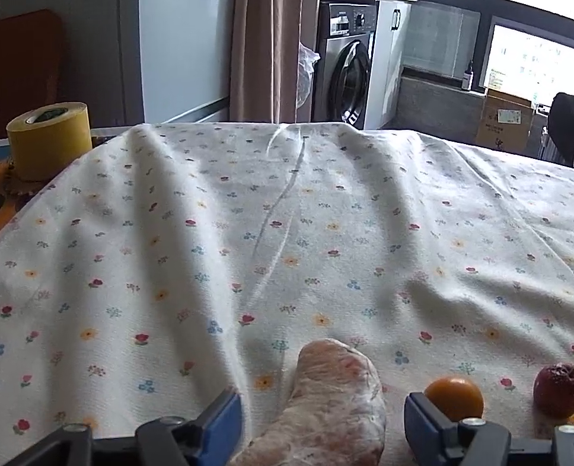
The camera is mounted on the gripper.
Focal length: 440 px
[request] Any idea how far the surface at (542, 74) is from the surface at (210, 120)?
[reply] Estimated: 2.205 m.
[request] What depth would a depth sensor at the camera report for the surface at (542, 74)?
[reply] About 2.251 m.
[request] What's the z-distance of the surface at (321, 364) from the camera?
[reply] About 0.145 m from the camera.
[request] closer one? the surface at (571, 403) / the surface at (210, 120)
[reply] The surface at (571, 403), it seems.
[request] If I'm looking through this camera, how far away is the surface at (333, 298)?
[reply] Approximately 0.220 m.
[request] Estimate the distance from the camera to the surface at (442, 323).
[reply] 0.205 m or so.
[request] What is the depth value of the surface at (394, 340)?
[reply] It's about 0.192 m away.
